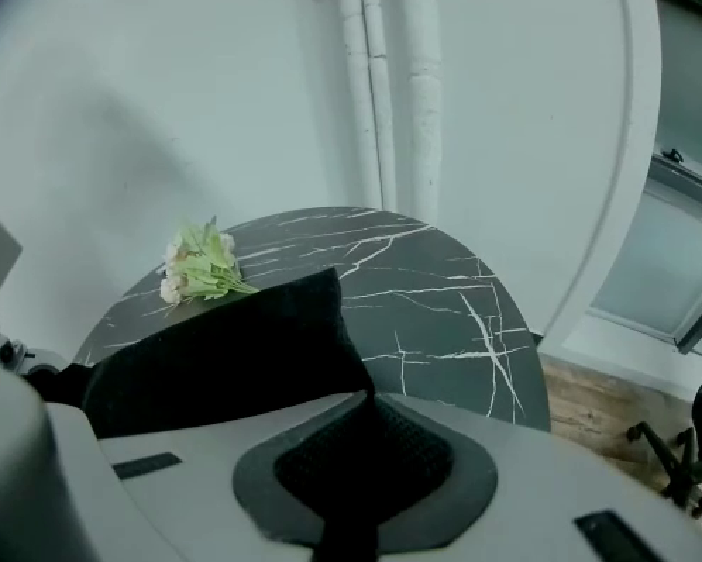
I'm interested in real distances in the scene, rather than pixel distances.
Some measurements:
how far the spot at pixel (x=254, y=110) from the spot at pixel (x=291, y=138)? 16.7 centimeters
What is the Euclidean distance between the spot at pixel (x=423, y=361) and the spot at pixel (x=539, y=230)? 70.9 centimeters
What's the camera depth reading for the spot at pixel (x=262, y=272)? 33.2 centimeters
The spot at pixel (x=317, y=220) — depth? 47.9 centimeters
